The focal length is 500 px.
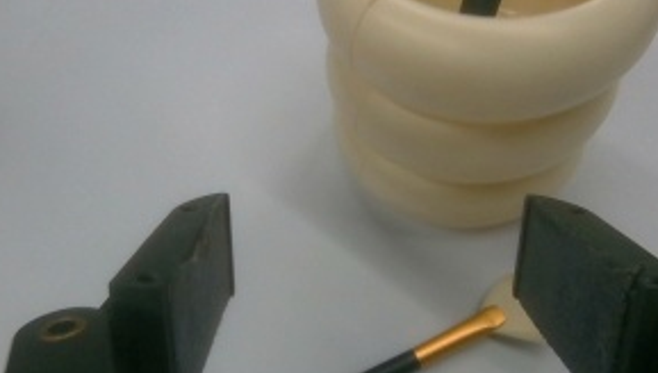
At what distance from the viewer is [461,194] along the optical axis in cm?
17.5

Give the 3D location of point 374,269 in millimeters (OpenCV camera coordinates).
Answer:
(18, 33, 195)

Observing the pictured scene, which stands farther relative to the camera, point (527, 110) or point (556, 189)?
point (556, 189)

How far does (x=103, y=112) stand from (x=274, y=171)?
0.325 ft

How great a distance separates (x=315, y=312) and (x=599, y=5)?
0.135 metres

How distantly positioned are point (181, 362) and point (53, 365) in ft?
0.057

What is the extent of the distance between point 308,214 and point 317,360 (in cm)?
6.1

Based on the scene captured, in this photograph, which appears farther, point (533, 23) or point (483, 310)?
point (483, 310)

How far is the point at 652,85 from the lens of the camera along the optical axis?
23.7 centimetres

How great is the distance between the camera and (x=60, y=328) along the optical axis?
0.066m

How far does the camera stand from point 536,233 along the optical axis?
0.092 meters

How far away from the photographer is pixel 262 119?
241mm

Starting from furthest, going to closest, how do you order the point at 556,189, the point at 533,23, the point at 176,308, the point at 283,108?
the point at 283,108 → the point at 556,189 → the point at 533,23 → the point at 176,308

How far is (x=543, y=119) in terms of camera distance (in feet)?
0.477

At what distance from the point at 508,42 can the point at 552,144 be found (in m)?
0.046

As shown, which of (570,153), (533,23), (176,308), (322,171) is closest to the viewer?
(176,308)

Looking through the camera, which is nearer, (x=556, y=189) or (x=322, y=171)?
(x=556, y=189)

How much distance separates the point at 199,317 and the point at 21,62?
0.265 m

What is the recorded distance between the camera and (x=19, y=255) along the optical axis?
0.211 m

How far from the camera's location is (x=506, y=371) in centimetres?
17.0

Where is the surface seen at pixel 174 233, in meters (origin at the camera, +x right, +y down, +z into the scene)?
(-0.026, 0.008, 0.083)

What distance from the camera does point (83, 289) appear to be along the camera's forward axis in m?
0.200

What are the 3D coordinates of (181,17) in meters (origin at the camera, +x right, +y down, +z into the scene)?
(-0.086, -0.098, 0.288)
